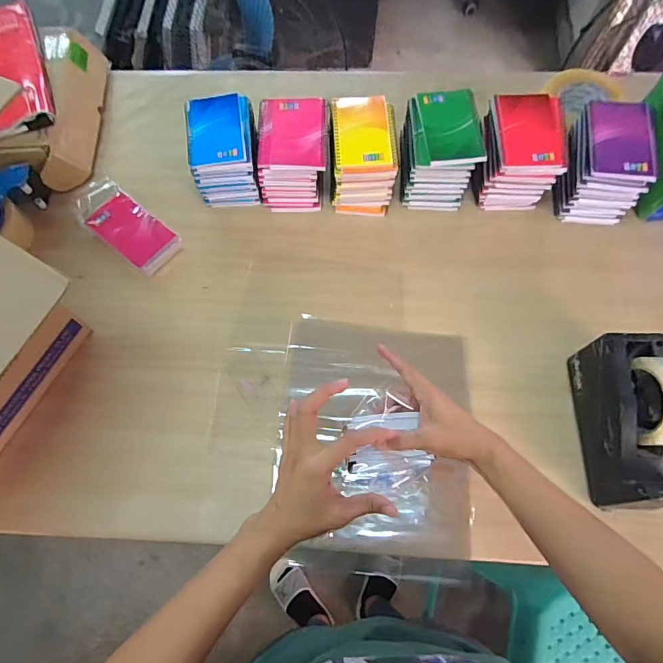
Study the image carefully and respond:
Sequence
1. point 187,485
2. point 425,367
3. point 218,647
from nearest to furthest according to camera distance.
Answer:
1. point 187,485
2. point 425,367
3. point 218,647

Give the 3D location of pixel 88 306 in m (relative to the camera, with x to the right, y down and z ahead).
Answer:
(-0.404, -0.037, 0.692)

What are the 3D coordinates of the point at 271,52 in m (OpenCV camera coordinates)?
(-0.151, -0.662, 1.096)

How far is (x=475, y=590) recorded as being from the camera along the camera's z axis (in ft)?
4.48

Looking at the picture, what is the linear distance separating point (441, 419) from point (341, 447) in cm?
12.1

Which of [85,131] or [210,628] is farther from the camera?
[85,131]

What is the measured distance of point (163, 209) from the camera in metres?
0.76

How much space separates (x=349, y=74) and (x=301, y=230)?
1.208 ft

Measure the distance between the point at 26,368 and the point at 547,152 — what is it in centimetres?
80.9

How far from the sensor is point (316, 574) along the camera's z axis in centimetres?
136.5

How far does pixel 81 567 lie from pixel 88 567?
0.02m

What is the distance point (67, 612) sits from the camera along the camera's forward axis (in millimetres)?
1350

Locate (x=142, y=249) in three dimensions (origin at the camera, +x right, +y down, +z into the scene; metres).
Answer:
(-0.318, -0.132, 0.714)

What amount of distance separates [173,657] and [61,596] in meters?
1.47

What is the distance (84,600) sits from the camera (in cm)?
138.6

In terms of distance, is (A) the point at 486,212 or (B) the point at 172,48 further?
(B) the point at 172,48

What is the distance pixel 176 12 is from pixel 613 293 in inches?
82.06

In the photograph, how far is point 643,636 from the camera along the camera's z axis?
0.33 metres

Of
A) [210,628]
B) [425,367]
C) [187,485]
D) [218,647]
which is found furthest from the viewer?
[218,647]

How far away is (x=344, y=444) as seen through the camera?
396mm

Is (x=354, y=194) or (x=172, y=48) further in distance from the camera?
(x=172, y=48)

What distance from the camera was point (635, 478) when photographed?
522mm

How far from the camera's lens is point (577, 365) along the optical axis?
0.62 metres
